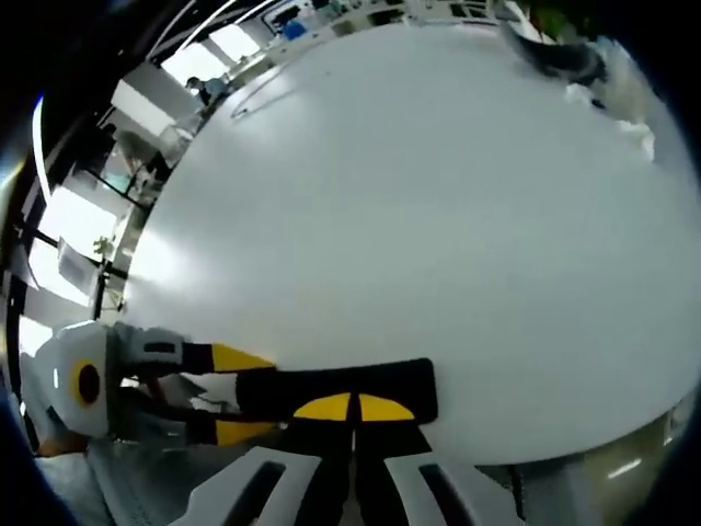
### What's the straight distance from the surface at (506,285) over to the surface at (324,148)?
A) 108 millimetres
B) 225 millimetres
B) 225 millimetres

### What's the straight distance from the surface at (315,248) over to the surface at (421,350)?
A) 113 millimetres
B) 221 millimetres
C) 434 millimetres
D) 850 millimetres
A) 113 millimetres

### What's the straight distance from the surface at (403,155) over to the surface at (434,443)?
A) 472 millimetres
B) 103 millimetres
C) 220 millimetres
C) 220 millimetres

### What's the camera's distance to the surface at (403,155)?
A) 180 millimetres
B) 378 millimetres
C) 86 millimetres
A) 180 millimetres

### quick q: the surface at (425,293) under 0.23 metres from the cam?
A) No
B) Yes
B) Yes

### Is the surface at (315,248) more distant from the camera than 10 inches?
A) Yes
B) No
B) No

